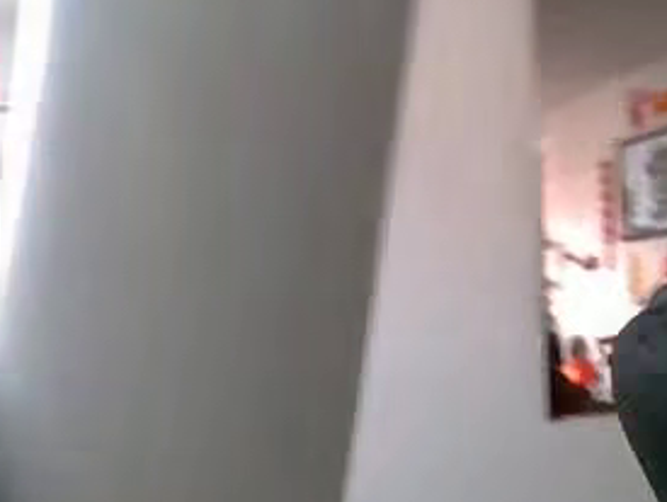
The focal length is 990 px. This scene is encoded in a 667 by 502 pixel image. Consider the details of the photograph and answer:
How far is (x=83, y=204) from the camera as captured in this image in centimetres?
7.5

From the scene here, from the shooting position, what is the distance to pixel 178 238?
7.6 centimetres

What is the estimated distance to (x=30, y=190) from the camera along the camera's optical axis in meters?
0.08

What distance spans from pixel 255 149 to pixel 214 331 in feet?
0.05

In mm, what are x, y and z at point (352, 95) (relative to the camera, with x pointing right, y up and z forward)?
(1, 12, 79)

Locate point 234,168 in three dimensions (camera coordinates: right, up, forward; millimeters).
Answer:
(-8, 6, 76)

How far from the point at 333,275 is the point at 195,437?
0.057 ft

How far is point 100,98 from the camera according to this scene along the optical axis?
7.5 cm

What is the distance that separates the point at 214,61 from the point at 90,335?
0.02 meters

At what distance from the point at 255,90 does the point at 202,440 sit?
2.8 cm

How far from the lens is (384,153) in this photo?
84 millimetres

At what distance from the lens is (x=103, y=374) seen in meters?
0.07

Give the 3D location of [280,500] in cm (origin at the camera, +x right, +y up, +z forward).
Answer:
(-0.4, -2.1, 8.2)

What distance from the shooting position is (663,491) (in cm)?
9.1

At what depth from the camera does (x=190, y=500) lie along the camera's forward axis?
79 mm

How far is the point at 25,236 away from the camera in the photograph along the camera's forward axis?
78mm
